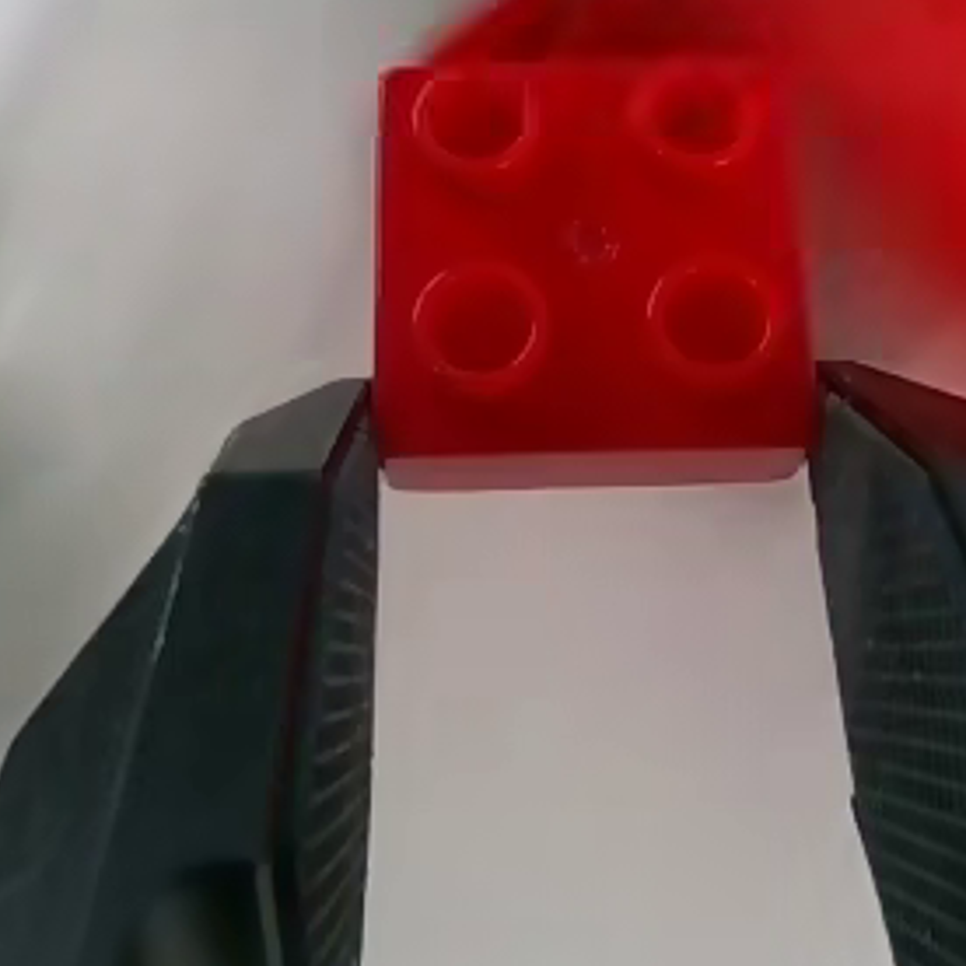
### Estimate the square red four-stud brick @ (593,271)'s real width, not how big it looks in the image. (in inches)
1.2 in

